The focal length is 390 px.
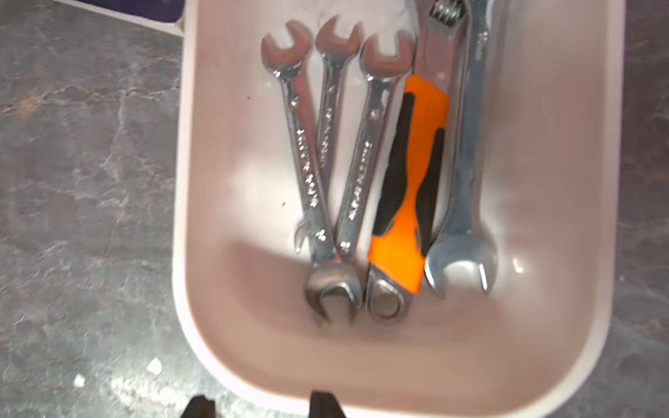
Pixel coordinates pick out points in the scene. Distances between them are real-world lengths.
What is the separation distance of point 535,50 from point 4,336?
1.079ft

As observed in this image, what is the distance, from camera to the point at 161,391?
0.217m

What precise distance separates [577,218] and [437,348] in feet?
0.263

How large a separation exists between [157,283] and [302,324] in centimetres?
8.8

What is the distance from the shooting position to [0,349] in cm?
20.9

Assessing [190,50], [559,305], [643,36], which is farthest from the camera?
[643,36]

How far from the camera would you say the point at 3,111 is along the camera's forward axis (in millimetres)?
208

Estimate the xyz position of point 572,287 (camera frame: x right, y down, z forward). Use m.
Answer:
(0.089, 0.028, 0.173)

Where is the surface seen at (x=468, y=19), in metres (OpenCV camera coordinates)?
(0.066, -0.092, 0.217)

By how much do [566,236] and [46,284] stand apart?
27.1cm

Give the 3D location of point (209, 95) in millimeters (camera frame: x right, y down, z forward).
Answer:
(-57, -48, 169)

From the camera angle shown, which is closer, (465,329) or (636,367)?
(465,329)

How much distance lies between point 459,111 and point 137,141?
18.1 centimetres

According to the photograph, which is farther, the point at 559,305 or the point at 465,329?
the point at 465,329

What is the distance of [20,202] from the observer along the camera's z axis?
0.209 meters

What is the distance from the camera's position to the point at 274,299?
21.6cm

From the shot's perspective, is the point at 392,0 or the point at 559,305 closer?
the point at 559,305

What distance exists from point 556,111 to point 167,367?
23.1cm

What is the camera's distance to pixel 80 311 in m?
0.213

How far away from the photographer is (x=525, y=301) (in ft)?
0.653

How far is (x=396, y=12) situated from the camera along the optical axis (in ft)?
0.739

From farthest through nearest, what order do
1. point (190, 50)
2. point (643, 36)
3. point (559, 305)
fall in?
1. point (643, 36)
2. point (559, 305)
3. point (190, 50)

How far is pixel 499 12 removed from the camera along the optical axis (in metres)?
0.220
